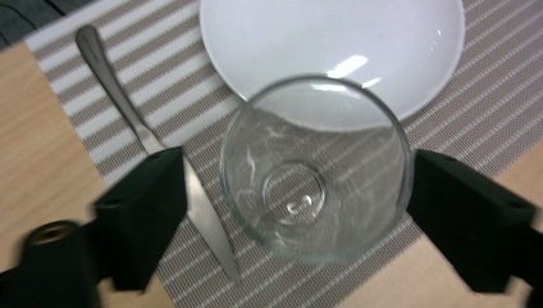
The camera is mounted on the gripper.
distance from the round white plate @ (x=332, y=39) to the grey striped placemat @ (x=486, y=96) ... 127 millimetres
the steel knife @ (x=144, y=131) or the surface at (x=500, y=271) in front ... The surface at (x=500, y=271)
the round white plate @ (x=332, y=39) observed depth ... 222 millimetres
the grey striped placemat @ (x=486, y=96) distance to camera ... 213 millimetres
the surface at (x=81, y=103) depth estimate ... 215 millimetres
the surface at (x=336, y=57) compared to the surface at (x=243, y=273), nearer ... The surface at (x=243, y=273)
